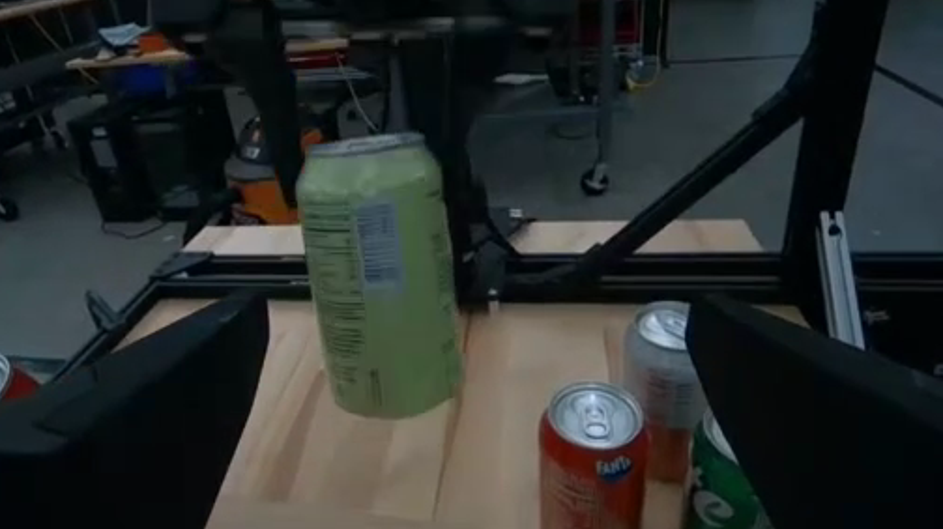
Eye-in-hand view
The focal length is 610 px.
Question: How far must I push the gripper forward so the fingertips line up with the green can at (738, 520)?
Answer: Only counting the approach direction, the green can at (738, 520) is forward of the fingertip plane by 15.0cm.

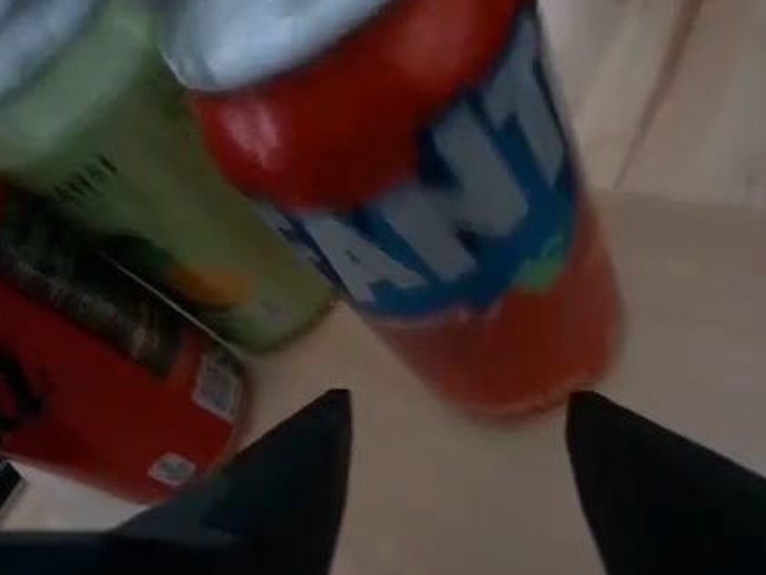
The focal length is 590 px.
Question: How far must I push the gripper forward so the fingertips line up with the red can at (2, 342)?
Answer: Only counting the approach direction, the red can at (2, 342) is forward of the fingertip plane by 3.2cm.

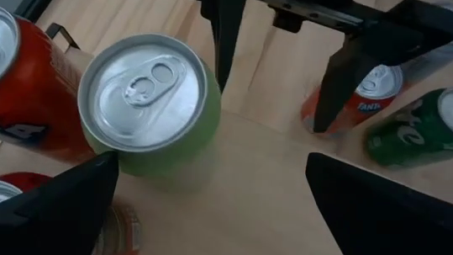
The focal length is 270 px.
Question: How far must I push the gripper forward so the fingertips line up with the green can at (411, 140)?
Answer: Only counting the approach direction, the green can at (411, 140) is forward of the fingertip plane by 15.3cm.

